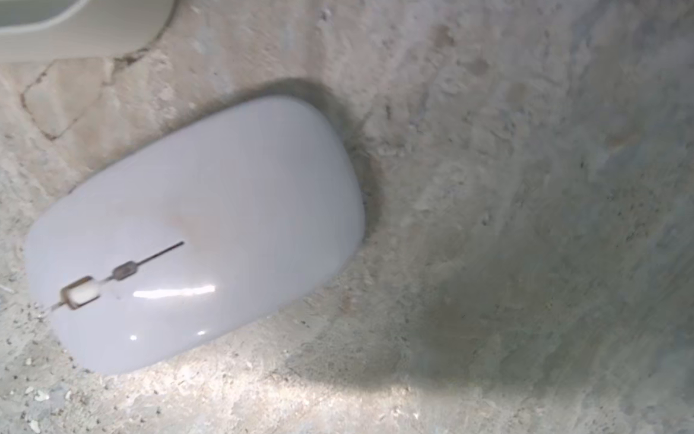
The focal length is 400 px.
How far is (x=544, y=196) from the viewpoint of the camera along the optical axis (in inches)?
5.43

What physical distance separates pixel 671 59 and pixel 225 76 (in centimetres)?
13.5

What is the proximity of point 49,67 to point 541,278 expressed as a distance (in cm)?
17.9

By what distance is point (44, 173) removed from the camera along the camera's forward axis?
0.13 meters

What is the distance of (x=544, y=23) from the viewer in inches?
5.32

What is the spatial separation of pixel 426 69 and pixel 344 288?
0.230 feet

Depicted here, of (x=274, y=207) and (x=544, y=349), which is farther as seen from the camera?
(x=544, y=349)

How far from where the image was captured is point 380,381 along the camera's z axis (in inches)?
5.50

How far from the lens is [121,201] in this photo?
0.12 metres

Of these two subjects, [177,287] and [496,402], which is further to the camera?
[496,402]

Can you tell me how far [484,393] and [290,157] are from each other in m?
0.10

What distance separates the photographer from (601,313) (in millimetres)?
139

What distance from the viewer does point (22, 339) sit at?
5.40 inches

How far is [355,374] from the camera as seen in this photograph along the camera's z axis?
0.14 metres

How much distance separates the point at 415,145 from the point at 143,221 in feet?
0.29

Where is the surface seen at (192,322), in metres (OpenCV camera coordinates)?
(-0.050, 0.031, 0.120)

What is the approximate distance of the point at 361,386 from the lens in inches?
5.49

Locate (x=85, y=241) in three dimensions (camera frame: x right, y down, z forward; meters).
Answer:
(-0.083, 0.007, 0.118)

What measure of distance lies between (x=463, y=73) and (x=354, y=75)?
34 millimetres

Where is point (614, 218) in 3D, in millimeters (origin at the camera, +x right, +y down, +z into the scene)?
(84, 2, 139)
